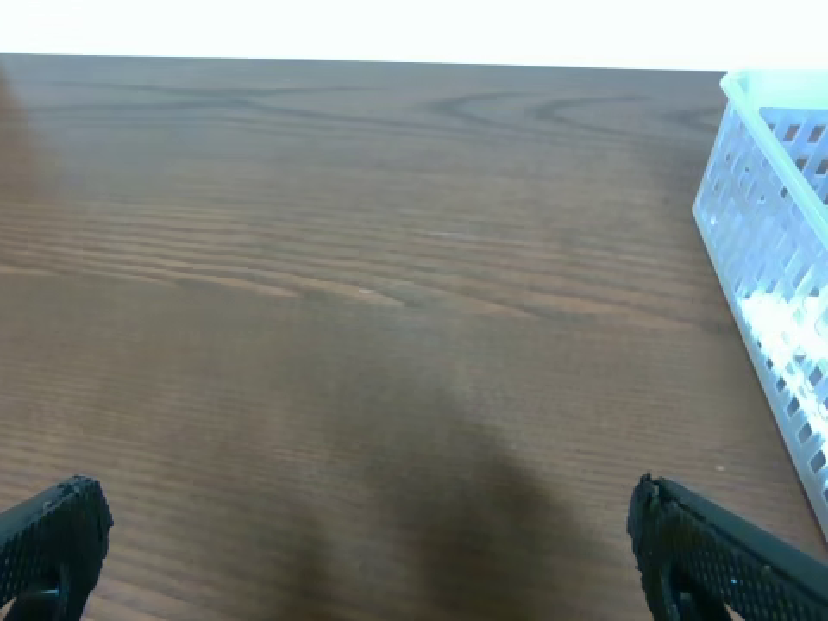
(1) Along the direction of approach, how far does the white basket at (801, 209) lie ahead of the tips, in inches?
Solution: about 6.2 in
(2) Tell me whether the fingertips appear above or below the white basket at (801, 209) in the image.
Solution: below
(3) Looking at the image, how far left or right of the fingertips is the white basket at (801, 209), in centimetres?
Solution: right: 18.4 cm
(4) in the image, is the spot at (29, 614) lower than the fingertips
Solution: yes
